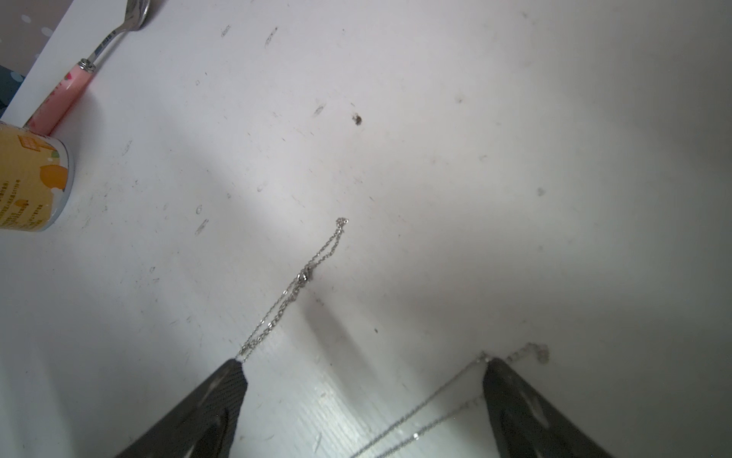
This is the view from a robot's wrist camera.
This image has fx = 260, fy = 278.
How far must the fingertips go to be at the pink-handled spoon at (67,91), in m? Approx. 0.309 m
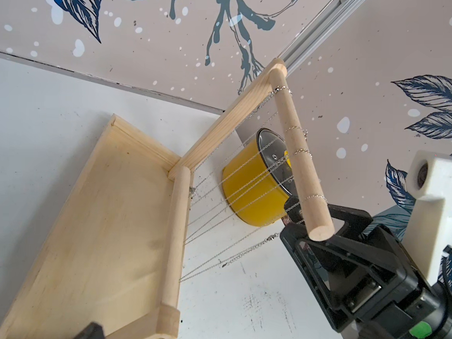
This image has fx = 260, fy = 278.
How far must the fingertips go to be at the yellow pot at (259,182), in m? Approx. 0.392 m
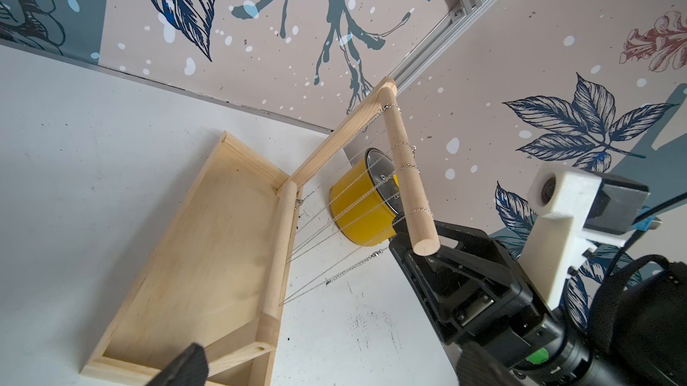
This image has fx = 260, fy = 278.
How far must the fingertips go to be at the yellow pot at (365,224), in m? Approx. 0.413 m
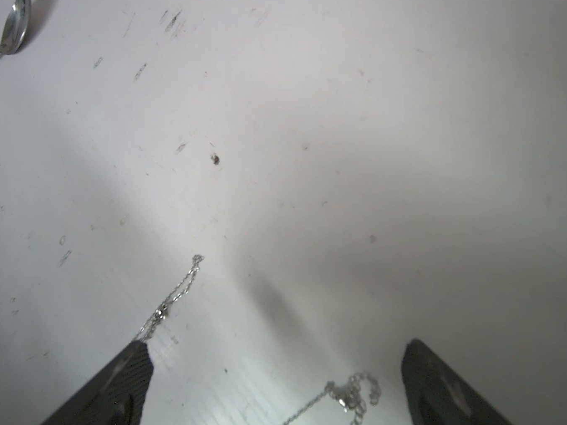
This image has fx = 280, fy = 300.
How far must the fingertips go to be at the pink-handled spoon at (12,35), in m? Approx. 0.297 m
